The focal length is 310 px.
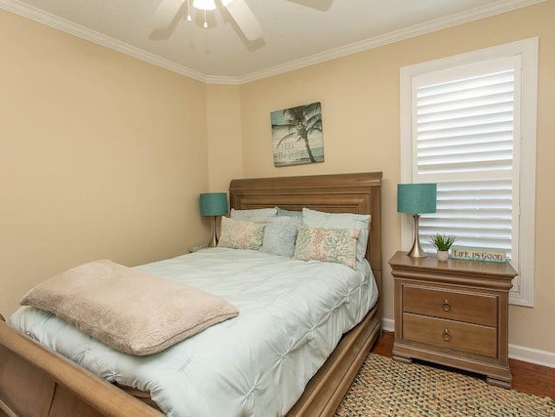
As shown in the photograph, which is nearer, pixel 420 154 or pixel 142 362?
pixel 142 362

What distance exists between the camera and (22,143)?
2.25m

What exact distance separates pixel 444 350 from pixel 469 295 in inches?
17.7

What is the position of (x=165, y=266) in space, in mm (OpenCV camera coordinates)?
(-871, 448, 2400)

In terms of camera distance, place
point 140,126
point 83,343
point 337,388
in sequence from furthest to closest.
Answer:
point 140,126 → point 337,388 → point 83,343

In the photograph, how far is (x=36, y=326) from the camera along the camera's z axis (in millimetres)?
1498

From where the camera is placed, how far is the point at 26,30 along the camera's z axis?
2.27 m

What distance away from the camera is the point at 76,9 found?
7.50ft

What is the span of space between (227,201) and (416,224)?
6.89ft

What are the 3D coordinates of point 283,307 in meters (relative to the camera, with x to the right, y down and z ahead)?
(0.03, 0.50, 1.54)

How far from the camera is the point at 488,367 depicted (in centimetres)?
202

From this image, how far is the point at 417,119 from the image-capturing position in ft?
8.56

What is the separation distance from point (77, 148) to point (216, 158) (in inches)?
58.8

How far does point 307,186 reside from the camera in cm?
307

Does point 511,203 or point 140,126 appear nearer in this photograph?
point 511,203

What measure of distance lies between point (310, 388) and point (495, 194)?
198cm

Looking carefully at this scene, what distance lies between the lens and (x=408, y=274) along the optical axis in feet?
7.44

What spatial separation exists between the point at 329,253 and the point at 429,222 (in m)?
0.97

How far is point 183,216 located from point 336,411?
2.41 meters

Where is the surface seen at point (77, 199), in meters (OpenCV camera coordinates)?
(-1.64, -0.07, 2.55)

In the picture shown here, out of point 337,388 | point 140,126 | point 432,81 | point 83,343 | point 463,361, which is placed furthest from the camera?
point 140,126

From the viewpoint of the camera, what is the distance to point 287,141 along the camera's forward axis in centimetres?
338

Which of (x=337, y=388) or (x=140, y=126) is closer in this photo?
(x=337, y=388)
